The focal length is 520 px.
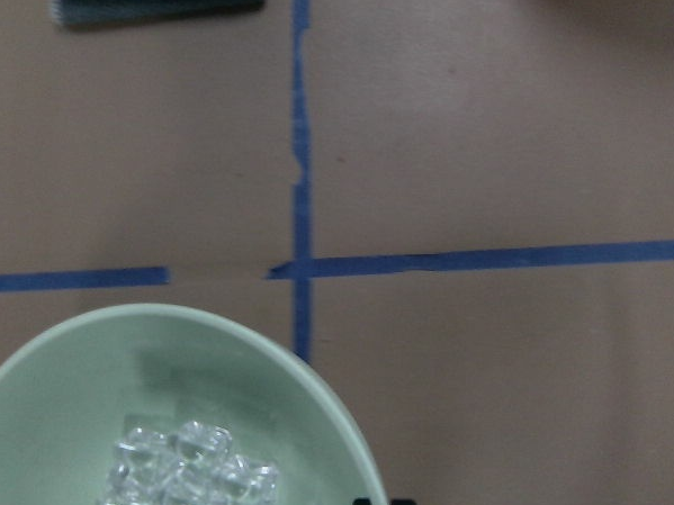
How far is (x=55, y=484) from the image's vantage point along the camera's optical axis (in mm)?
209

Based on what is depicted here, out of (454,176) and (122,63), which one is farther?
(122,63)

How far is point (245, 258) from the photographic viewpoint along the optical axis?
0.920 feet

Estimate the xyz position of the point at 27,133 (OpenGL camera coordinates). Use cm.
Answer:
(-17.8, 6.9, -30.0)

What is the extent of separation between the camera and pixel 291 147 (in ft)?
0.928

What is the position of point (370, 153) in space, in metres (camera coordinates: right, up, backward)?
(0.018, 0.053, -0.278)

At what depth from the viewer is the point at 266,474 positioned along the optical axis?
220 mm

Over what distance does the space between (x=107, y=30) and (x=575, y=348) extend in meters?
0.310

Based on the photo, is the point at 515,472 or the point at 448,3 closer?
the point at 515,472

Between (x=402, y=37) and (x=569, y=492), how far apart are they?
0.247 meters

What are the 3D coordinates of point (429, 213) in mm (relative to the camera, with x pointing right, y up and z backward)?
(48, 21, -272)

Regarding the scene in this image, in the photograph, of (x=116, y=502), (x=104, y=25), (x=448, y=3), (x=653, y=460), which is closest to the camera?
(x=116, y=502)

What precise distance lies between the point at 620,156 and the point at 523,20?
3.47 inches

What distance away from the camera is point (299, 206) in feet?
0.917

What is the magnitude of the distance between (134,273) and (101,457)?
102mm

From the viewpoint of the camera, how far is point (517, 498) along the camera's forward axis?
254mm

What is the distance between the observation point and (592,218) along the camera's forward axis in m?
0.263

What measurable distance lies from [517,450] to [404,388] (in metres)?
0.062

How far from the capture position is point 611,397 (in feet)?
0.834

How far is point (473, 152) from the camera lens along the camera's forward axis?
27.2 cm

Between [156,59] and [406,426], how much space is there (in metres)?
0.243

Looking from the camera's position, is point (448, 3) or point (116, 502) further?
point (448, 3)

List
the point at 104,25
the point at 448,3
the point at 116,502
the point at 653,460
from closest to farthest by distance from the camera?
the point at 116,502
the point at 653,460
the point at 448,3
the point at 104,25
